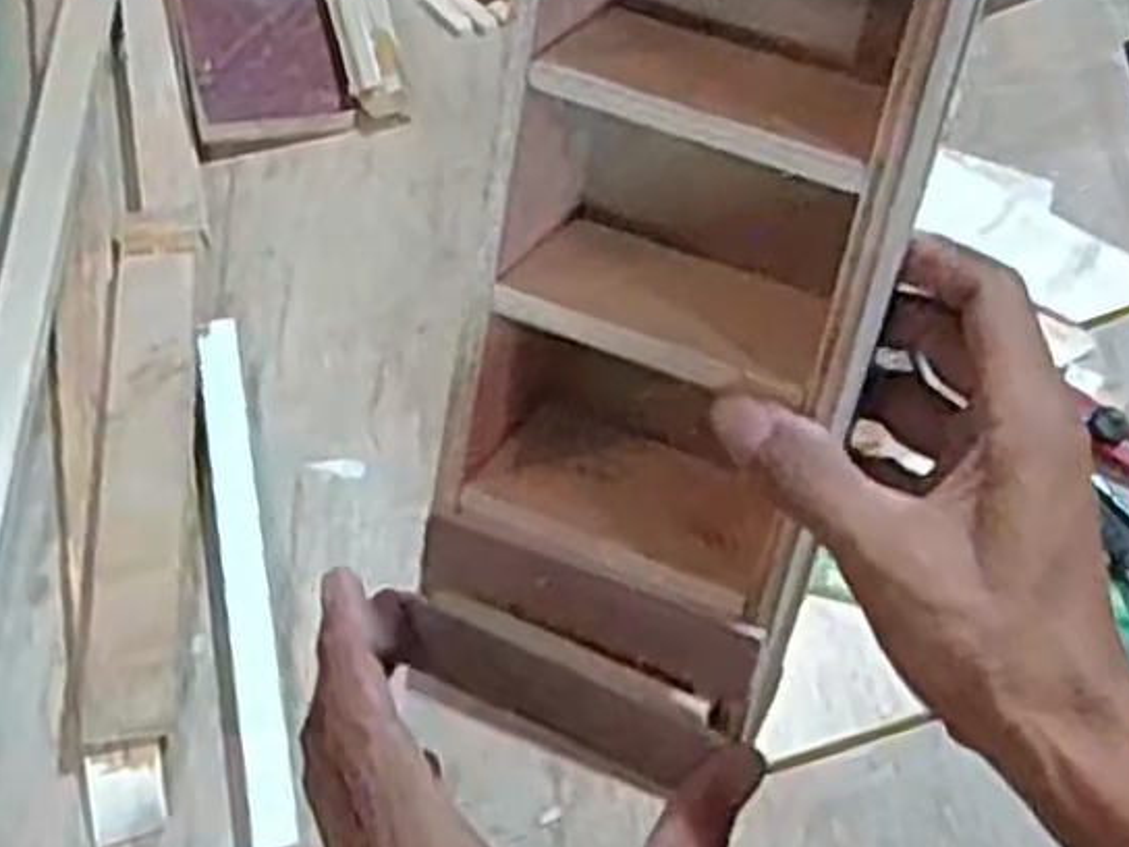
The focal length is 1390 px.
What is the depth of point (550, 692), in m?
0.411
